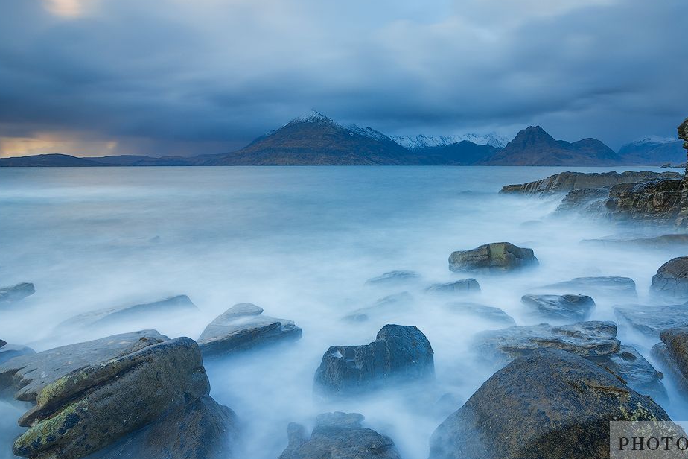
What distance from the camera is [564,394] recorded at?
411cm

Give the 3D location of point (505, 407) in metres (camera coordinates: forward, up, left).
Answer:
(4.40, -1.97, -1.81)

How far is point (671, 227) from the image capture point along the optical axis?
52.7ft

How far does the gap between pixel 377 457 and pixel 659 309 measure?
7136 mm

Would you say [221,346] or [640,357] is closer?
[640,357]

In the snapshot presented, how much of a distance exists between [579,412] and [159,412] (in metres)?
4.96

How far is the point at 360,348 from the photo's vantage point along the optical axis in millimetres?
7052

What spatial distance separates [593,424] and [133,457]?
16.7ft

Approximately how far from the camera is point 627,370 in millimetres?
5757

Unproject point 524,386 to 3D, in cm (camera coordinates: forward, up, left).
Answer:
(443, -176, -205)

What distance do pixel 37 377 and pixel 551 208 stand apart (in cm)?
3182

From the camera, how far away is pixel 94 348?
635 centimetres

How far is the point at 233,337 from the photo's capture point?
8226 mm

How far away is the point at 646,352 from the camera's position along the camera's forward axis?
6816 millimetres

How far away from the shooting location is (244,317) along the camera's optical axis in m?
9.74

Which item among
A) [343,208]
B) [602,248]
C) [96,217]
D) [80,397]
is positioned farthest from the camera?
[343,208]

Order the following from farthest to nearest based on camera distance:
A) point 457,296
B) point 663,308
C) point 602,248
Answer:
point 602,248 > point 457,296 > point 663,308

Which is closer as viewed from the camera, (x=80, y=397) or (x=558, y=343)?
(x=80, y=397)

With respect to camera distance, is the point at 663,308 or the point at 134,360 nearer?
the point at 134,360

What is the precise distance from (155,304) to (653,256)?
51.3 feet

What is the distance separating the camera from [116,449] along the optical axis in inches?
201

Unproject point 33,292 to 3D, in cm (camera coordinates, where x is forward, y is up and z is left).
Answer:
(1268, -181, 910)

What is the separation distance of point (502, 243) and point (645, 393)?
24.9 ft
